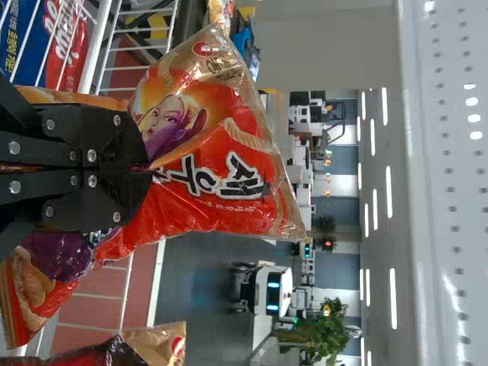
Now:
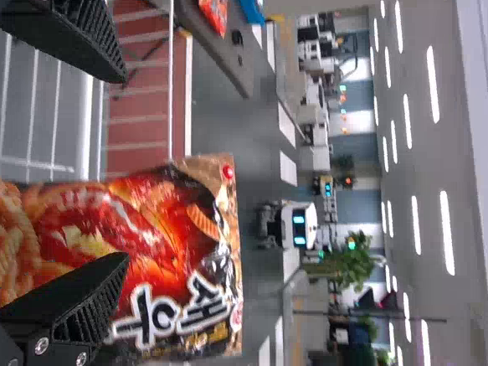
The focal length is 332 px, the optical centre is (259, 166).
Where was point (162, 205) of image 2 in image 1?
out of view
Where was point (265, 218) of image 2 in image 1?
[239, 279]
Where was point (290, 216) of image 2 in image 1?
[265, 280]
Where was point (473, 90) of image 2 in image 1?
[420, 300]
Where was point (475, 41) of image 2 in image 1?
[424, 249]
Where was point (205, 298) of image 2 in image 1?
out of view
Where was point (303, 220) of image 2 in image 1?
[278, 286]
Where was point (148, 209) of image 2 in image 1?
out of view
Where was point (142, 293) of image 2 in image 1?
out of view
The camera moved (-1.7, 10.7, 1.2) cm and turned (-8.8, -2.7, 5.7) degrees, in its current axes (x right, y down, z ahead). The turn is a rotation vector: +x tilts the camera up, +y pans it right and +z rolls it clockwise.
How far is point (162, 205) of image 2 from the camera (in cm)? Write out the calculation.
Same point in image 1: out of view, so can't triangulate
Depth by eye: about 23.5 cm
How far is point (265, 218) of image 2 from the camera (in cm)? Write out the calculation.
Same point in image 1: (239, 279)
Lens distortion: small
Without the rotation = (239, 279) rotated by (8.8, 2.7, -5.7) degrees = (264, 225)
Parallax in y = 225 - 218 = 7 px, too small to triangulate
Depth by eye: about 426.7 cm
